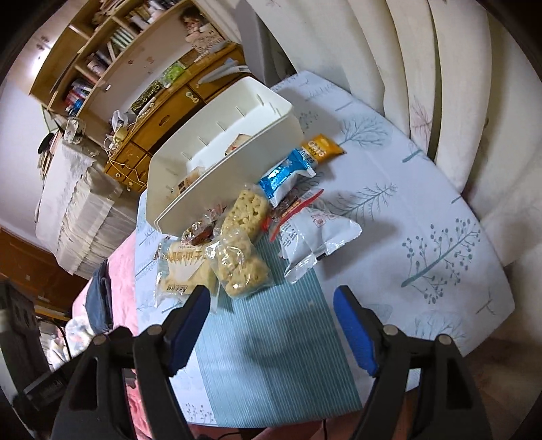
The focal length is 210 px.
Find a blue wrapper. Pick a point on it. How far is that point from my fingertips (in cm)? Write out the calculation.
Where the fingertips would meet: pixel (273, 290), depth ≈ 12.9 cm
Blue wrapper: pixel (279, 180), depth ≈ 27.3 cm
Forward = object depth − fingertip depth = 27.3 − 12.9 = 14.4 cm
Right of the fingertips ≈ 0.9 cm
Down from the fingertips ≈ -10.7 cm
Total distance = √(forward² + right² + down²) = √(14.4² + 0.9² + (-10.7)²) = 18.0 cm
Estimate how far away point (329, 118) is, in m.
0.33
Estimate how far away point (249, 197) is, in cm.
30.8
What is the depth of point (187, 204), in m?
0.31
